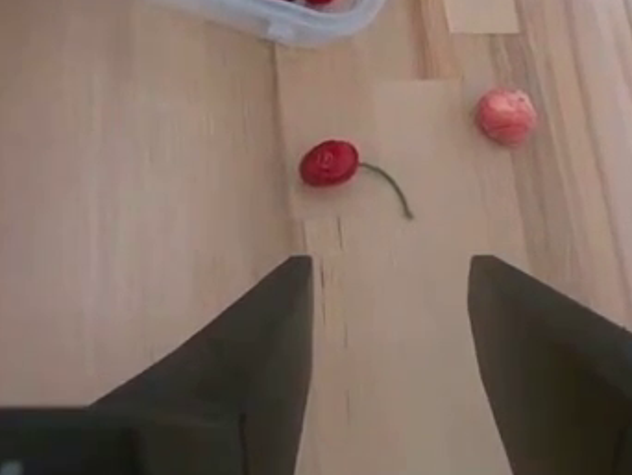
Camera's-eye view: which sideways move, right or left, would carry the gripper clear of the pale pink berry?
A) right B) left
B) left

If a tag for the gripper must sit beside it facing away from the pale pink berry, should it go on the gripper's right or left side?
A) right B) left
B) left

